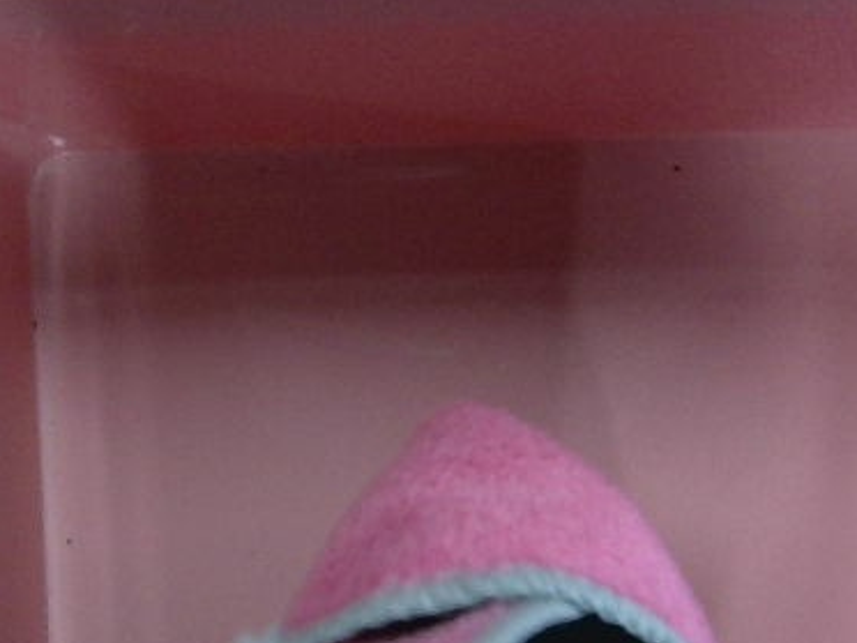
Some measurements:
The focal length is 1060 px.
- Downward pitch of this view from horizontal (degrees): 87
